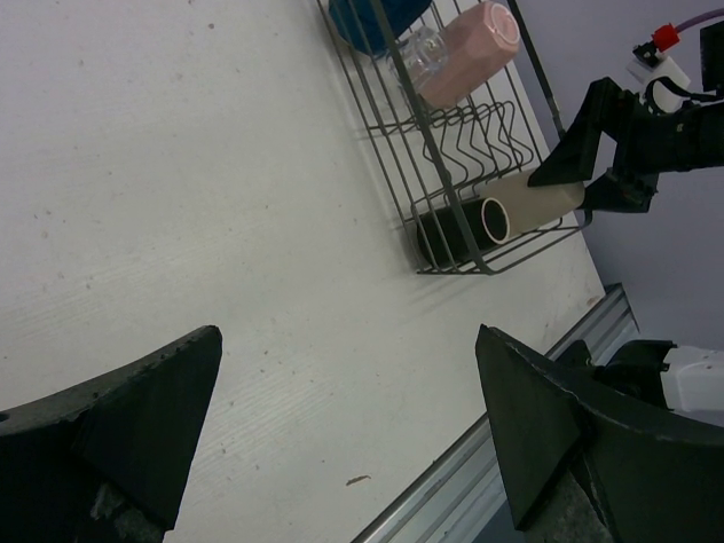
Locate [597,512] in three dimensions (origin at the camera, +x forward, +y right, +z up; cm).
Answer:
(7.2, 3.9, -4.0)

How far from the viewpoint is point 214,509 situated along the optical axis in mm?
338

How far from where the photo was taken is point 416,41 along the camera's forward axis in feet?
1.532

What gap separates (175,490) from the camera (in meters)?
0.113

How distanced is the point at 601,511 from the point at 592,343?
2.363ft

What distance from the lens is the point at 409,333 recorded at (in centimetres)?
49.0

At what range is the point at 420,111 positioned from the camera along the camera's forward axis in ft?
1.387

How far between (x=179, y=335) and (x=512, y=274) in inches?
17.77

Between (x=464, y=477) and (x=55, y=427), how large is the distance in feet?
1.615

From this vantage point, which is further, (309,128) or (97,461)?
(309,128)

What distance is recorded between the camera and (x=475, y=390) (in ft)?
1.749

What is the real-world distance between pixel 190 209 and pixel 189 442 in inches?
11.46

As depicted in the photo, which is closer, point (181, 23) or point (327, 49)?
point (181, 23)

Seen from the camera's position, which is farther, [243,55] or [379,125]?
[379,125]

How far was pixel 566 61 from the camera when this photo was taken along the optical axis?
0.746m

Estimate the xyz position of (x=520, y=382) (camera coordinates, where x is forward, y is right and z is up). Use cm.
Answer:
(10.6, 3.8, -2.6)

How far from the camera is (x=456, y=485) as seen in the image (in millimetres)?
478
